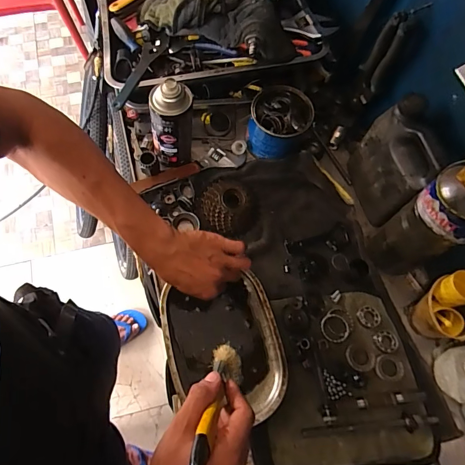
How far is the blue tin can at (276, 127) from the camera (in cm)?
66.1
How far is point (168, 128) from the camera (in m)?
0.583
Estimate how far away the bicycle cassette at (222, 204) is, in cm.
63.2
